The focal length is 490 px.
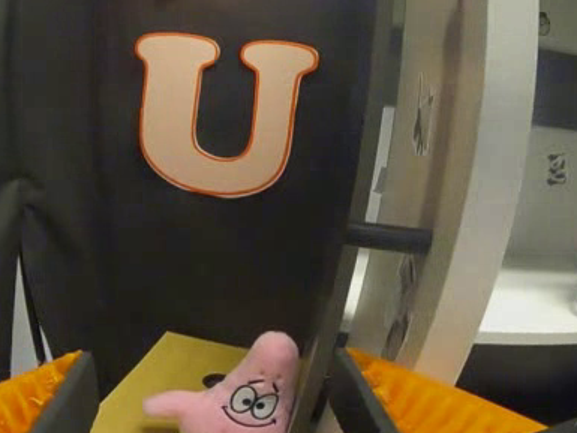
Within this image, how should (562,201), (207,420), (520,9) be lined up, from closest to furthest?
(520,9)
(207,420)
(562,201)

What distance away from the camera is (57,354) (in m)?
0.899

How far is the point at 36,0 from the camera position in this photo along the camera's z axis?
0.721m

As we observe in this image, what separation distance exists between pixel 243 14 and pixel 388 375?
2.520ft

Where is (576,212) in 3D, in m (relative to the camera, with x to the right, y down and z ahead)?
(0.450, 0.016, 0.657)

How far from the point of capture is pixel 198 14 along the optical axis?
0.756 meters

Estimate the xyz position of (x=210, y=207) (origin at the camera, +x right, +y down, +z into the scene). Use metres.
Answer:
(-0.137, -0.017, 0.842)

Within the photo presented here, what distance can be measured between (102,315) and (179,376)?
24.9 centimetres

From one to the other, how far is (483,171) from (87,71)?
32.64 inches

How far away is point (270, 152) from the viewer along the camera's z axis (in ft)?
2.656

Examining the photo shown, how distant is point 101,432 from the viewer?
583 millimetres

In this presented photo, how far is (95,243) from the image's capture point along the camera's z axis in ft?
2.807

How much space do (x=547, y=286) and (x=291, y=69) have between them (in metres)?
0.554

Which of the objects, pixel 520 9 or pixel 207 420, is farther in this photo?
pixel 207 420

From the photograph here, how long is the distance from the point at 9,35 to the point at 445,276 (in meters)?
0.880

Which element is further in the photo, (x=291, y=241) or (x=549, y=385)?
(x=291, y=241)

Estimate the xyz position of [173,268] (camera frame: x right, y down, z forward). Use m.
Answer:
(-0.212, 0.116, 0.880)

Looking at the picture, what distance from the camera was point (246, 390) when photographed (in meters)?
0.566

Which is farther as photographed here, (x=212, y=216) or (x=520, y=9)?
(x=212, y=216)

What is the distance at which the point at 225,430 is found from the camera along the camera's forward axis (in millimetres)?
546

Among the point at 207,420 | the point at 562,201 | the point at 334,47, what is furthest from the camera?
the point at 334,47

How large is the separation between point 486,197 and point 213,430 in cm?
54.5

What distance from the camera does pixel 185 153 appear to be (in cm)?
81.7
